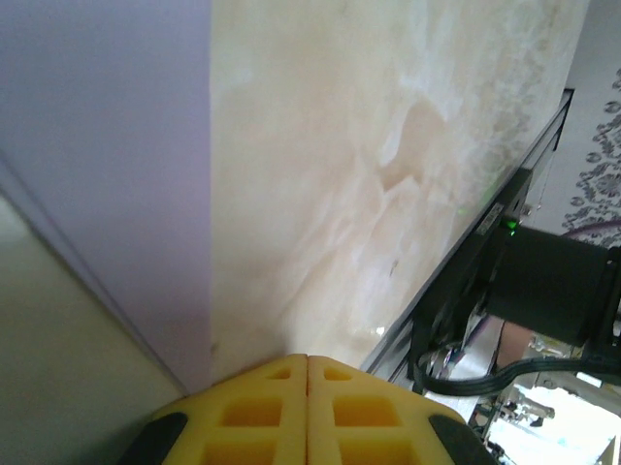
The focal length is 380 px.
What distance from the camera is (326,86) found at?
7.5cm

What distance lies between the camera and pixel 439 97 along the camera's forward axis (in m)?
0.122

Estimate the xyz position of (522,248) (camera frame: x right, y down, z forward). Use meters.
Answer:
(0.129, 0.008, 0.224)

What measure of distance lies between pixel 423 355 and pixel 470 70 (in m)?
0.129

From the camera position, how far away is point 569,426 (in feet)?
9.204

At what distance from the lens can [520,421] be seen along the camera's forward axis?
2.970 metres

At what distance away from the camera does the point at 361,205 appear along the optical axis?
102mm

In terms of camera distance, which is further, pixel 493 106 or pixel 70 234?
pixel 493 106

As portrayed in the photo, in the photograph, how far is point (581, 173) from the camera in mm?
464

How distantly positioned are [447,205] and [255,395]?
0.420 ft

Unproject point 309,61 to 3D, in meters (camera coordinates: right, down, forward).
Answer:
(0.001, -0.031, 0.069)

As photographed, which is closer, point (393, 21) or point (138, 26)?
point (138, 26)

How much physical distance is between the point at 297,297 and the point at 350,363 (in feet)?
0.178

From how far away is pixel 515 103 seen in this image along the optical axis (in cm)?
21.5

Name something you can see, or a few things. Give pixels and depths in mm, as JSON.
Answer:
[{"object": "paper", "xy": [107, 145], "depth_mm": 45}, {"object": "green light", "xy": [511, 225], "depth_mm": 238}]

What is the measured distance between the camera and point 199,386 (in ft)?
0.236

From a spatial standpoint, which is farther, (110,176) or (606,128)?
(606,128)

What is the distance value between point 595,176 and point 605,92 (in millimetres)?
98
